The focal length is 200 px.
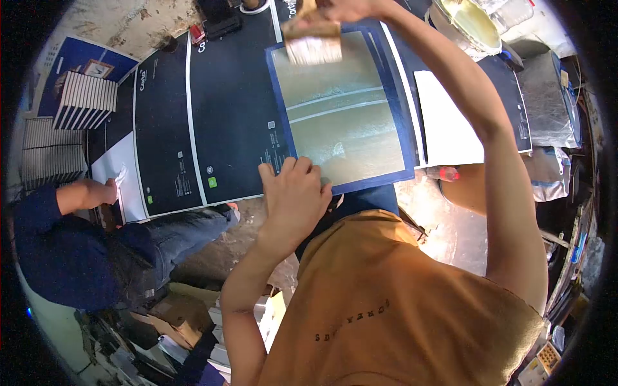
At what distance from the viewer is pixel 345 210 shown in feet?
1.643

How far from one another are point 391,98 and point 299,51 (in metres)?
0.187

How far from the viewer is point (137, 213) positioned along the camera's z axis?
531 millimetres

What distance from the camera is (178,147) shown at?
1.549 ft

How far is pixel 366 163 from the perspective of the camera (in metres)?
0.323

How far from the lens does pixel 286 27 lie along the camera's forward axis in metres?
0.231

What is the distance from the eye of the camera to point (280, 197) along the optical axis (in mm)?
250

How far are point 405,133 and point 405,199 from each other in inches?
41.07

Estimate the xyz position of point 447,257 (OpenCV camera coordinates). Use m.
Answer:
(1.206, 0.567, 1.341)

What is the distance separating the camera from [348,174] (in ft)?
1.064

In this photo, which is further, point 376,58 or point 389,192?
point 389,192

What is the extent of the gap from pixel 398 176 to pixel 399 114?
0.114 metres

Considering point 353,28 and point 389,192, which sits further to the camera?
point 389,192

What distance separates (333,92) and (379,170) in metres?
0.161

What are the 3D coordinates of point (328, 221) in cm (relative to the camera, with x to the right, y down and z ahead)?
(5.1, 7.7, 50.5)

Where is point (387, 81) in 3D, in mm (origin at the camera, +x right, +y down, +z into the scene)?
(146, -205, 304)

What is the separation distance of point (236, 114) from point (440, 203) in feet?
4.654

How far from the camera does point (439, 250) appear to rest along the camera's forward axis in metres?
1.321

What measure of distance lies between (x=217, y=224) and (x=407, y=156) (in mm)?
982

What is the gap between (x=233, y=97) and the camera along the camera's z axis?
435mm
